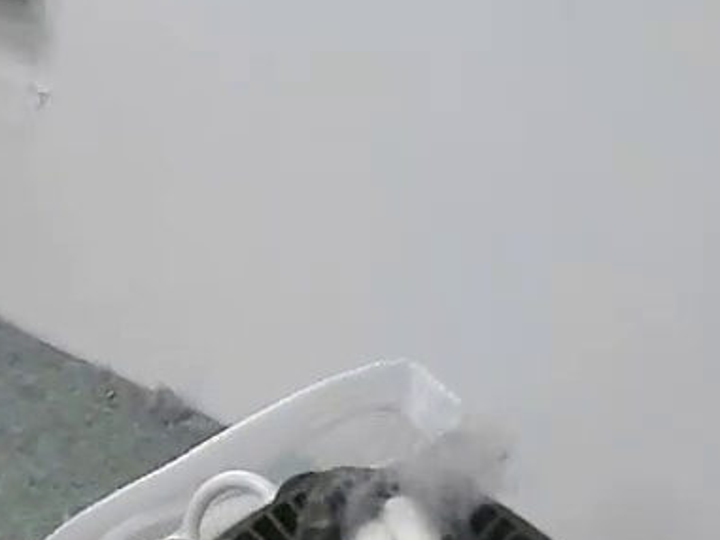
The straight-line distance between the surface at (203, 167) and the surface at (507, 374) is 25.4cm.
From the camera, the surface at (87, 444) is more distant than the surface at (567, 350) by 13.7cm.
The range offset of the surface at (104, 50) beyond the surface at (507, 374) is 10.5cm.
